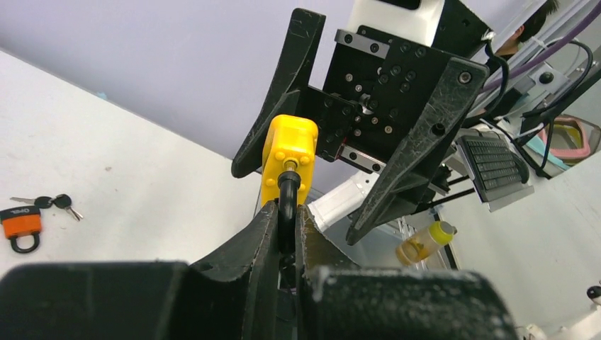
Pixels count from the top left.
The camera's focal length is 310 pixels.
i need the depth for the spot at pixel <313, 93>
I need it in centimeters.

22.5

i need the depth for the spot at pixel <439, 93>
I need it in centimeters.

17.3

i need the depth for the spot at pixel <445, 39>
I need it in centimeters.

23.6

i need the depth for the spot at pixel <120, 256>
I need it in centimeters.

51.7

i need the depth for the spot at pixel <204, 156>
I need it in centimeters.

76.7

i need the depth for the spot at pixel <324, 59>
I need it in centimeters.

67.8

